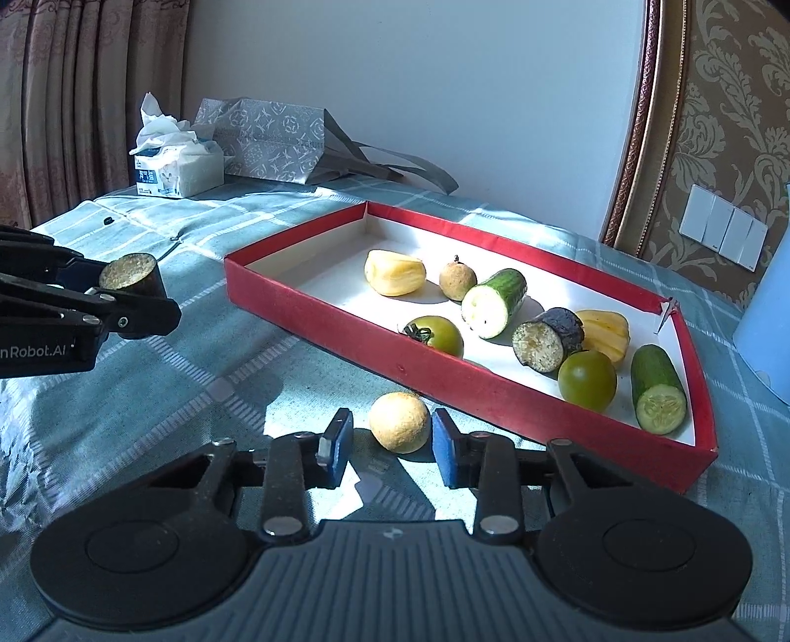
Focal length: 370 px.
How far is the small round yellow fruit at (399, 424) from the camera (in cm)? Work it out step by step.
Real size ≈ 2.7 cm
Edges: (399, 392), (399, 454)
Size in pixels = 454 - 392 = 62 px
Depth = focal length × real size / size in pixels = 370 × 2.7 / 62 = 16.1 cm
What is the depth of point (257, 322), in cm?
22.9
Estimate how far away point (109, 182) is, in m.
0.762
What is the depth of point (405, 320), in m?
0.245
